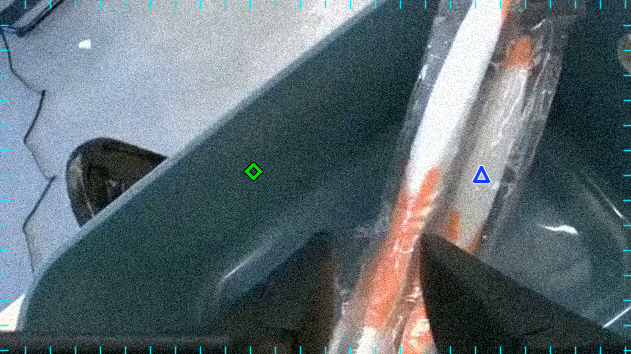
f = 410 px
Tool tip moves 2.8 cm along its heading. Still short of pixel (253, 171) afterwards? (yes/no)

yes

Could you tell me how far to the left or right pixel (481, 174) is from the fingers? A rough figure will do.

right 3 cm

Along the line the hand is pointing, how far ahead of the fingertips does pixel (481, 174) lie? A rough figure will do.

3 cm

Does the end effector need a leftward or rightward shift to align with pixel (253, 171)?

left

